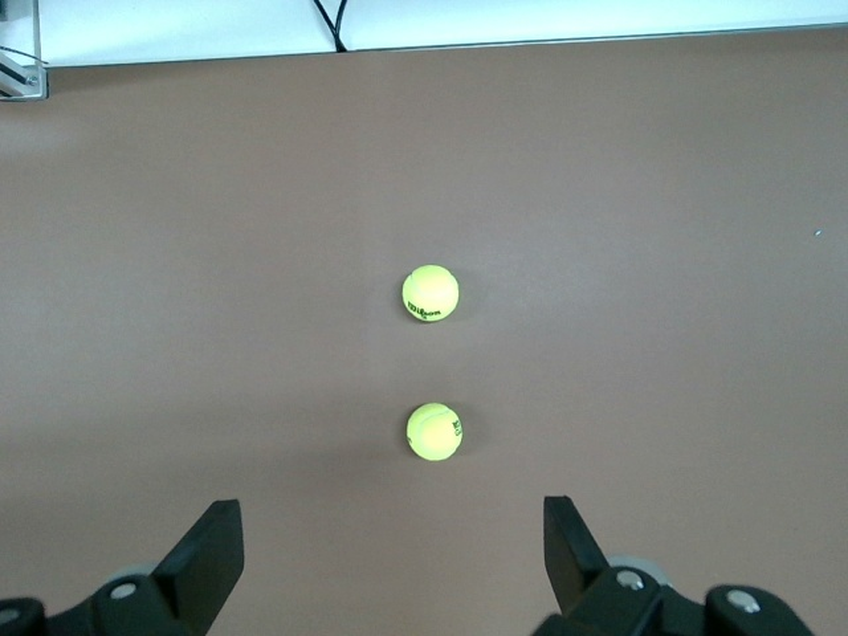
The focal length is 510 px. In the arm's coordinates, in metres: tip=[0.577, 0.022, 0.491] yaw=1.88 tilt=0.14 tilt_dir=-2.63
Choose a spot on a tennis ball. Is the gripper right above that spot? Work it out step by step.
Tennis ball: at (433, 429)
Spot straight below the gripper: (427, 375)
Gap right in the image ~ 0.008 m
Gap up in the image ~ -0.059 m
Image right, in the arm's axes = (cos(yaw), sin(yaw)) = (cos(1.88), sin(1.88)) = (-0.304, 0.953)
Image up, in the arm's axes = (-sin(yaw), cos(yaw)) = (-0.953, -0.304)
Move = gap right * image right + gap up * image up = 0.008 * (-0.304, 0.953) + (-0.059) * (-0.953, -0.304) = (0.054, 0.026) m
Target = tip + move = (0.577, 0.022) + (0.054, 0.026) = (0.631, 0.048) m
Distance to move = sqrt(0.054**2 + 0.026**2) = 0.060 m
Lined up (within 0.02 m)? 0.060 >= 0.02, so no
